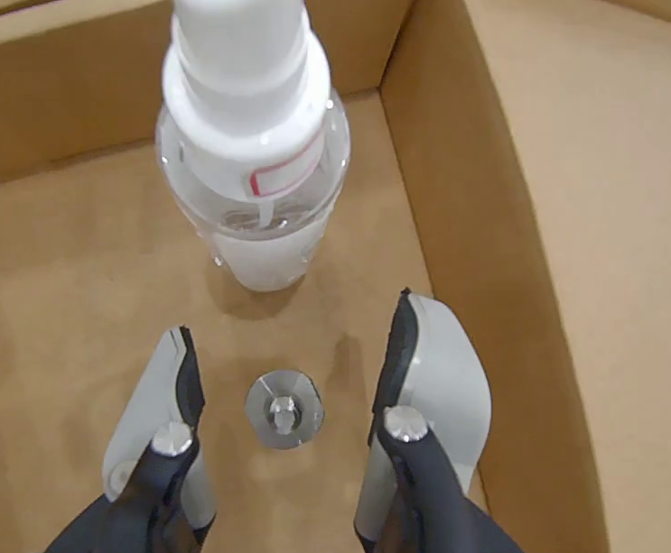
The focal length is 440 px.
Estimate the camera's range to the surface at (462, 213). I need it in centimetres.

15.7 cm.

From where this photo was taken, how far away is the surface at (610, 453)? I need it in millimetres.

120 mm.

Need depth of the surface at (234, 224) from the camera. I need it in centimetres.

8.8 cm.

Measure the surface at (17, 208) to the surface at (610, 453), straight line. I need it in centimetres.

23.2 cm.

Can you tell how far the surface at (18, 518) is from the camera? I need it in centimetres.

15.2 cm.

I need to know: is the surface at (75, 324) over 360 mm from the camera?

No.

